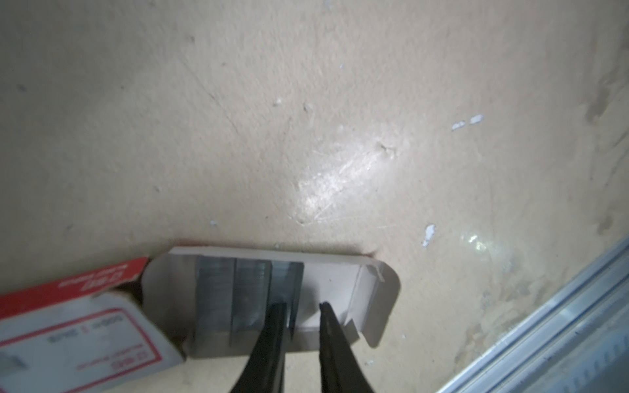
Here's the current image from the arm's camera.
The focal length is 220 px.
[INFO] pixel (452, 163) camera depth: 9.8 cm
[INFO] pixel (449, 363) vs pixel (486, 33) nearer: pixel (486, 33)
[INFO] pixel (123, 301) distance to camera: 6.5 cm
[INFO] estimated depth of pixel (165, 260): 7.3 cm
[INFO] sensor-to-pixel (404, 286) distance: 11.1 cm
